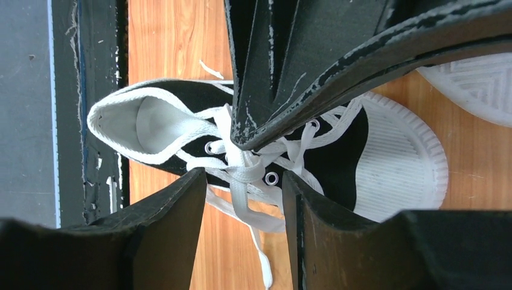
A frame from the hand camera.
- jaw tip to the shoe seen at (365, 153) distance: 0.073 m
